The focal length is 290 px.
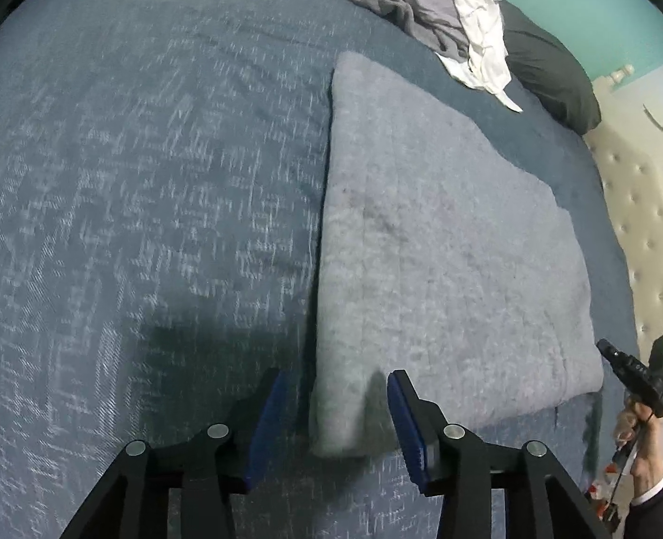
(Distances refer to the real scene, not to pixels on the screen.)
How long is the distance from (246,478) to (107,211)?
141 millimetres

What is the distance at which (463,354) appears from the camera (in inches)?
6.61

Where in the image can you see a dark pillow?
(549, 82)

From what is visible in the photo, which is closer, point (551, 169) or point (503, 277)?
point (503, 277)

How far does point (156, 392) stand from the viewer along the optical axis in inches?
4.22

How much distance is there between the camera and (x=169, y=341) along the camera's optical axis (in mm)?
118

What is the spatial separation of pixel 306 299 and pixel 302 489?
0.105m

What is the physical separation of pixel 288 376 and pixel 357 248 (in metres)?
0.078

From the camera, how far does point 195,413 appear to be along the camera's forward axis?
11.3 cm

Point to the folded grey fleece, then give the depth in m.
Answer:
(451, 270), 0.185 m

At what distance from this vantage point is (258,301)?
0.478 feet

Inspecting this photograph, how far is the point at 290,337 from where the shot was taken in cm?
14.7

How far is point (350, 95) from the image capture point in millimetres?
195

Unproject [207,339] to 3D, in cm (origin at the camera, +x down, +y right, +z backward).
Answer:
(3.3, -6.0, -12.8)

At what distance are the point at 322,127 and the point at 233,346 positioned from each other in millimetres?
162

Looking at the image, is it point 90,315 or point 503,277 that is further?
point 503,277

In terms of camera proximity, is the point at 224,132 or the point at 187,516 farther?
the point at 224,132

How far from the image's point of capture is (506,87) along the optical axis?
0.562 metres

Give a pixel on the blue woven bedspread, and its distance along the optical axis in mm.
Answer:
[137, 204], 126 mm

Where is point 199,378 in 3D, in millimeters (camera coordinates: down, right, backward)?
(50, -63, -120)
